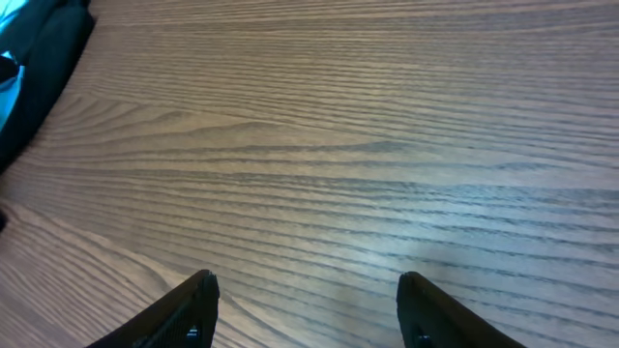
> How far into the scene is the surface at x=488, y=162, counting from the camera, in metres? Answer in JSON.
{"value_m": 0.171}
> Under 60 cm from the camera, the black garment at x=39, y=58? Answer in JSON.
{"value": true}
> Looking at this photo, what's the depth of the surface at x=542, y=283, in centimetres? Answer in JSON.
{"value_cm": 14.7}
